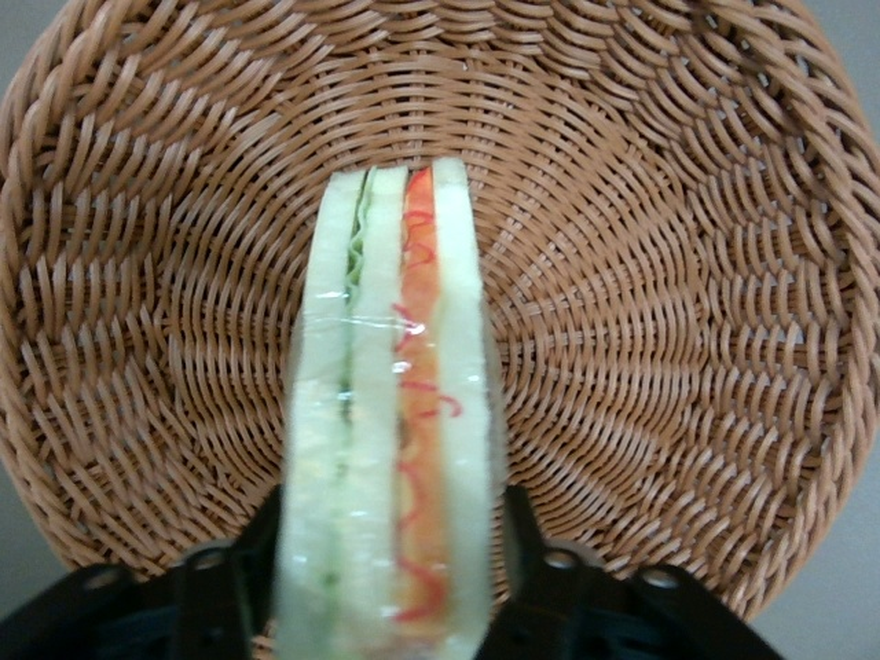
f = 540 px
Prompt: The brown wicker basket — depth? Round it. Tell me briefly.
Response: The z-distance from the camera to the brown wicker basket is 20 cm.

